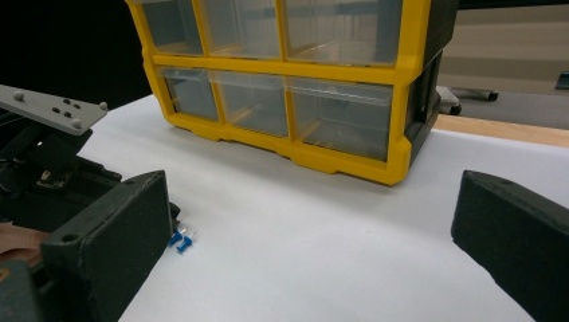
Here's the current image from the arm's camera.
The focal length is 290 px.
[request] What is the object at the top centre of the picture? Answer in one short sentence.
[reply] It is a storage organizer with a yellow frame and clear drawers.
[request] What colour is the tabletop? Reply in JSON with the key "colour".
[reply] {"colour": "white"}
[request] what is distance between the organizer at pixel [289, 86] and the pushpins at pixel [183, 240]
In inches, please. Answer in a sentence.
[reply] The vector from the organizer at pixel [289, 86] to the pushpins at pixel [183, 240] has a length of 7.3 inches.
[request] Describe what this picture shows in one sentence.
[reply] Two dark gripper fingers frame a white table with a yellow-framed unit of clear drawers at the back and a few small blue items near the left finger.
